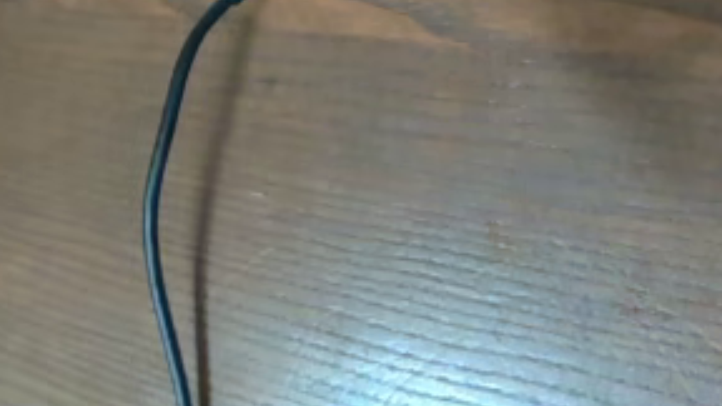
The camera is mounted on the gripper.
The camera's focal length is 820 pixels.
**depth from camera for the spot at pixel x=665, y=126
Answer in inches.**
8.4

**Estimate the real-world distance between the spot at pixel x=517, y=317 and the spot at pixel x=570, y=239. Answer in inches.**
1.0

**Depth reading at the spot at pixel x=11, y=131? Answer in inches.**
11.4

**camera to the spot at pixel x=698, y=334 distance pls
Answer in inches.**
8.3

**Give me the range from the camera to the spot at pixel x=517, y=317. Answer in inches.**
8.9

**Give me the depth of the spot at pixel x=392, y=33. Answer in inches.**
9.4

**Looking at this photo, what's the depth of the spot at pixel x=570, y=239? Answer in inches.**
8.7

